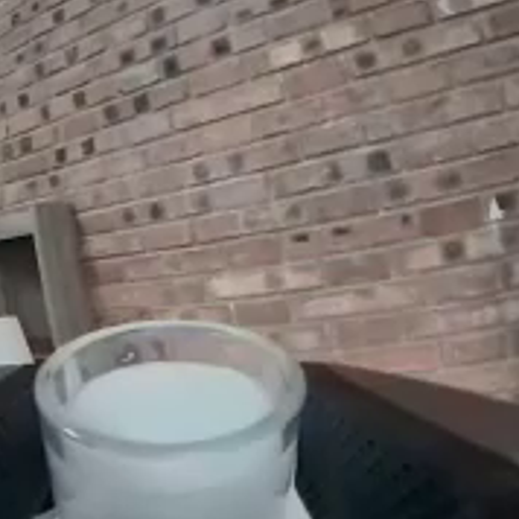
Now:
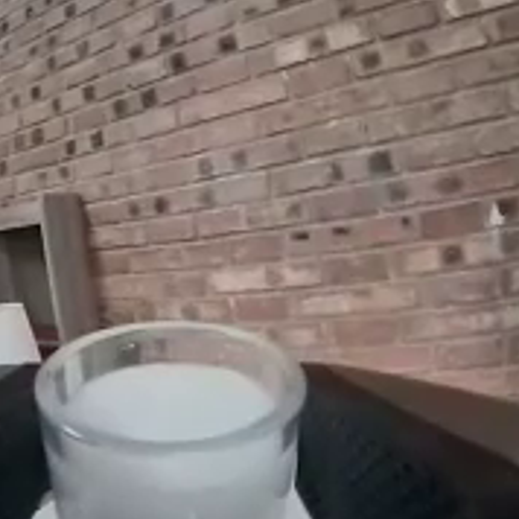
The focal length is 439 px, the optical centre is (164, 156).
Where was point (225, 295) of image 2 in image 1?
[225, 301]
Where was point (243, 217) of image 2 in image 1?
[241, 220]
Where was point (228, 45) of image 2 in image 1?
[222, 48]
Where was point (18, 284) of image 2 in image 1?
[10, 297]
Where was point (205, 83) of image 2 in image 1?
[199, 86]
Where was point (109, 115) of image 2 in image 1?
[100, 121]
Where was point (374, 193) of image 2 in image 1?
[373, 192]
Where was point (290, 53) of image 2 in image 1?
[284, 55]
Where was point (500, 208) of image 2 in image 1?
[498, 203]
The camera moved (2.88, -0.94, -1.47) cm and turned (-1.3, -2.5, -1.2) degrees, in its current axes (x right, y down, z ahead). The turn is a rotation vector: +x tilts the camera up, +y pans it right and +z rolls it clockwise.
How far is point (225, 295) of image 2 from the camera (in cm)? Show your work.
Match in image 1: (225, 301)
Lens distortion: small
Without the rotation = (225, 301) rotated by (1.3, 2.5, 1.2) degrees = (241, 292)
Parallax in x = 241 − 225 = 16 px
Pixels from centre = 241 − 164 = 77 px
Depth = (focal length × move right − pixels from centre × move ahead) / parallax = (439 × 2.88 − 77 × (-1.47)) / 16 = (1264.32 − (-113.19)) / 16 = 1377.51 / 16 = 86.1 cm
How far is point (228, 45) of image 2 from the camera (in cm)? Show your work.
Match in image 1: (222, 48)
Lens distortion: small
Without the rotation = (222, 48) rotated by (1.3, 2.5, 1.2) degrees = (244, 38)
Parallax in x = 244 − 228 = 16 px
Pixels from centre = 244 − 164 = 80 px
Depth = (focal length × move right − pixels from centre × move ahead) / parallax = (439 × 2.88 − 80 × (-1.47)) / 16 = (1264.32 − (-117.6)) / 16 = 1381.92 / 16 = 86.4 cm
